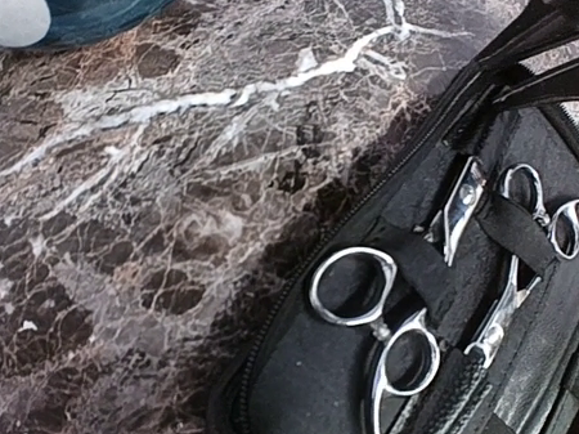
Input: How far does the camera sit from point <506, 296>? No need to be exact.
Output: 16 cm
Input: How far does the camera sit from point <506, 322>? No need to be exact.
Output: 16 cm
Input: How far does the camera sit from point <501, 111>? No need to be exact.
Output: 18 cm
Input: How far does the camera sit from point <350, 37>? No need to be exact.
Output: 18 cm
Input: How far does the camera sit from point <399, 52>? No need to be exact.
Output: 19 cm
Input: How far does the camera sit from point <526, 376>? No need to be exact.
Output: 16 cm
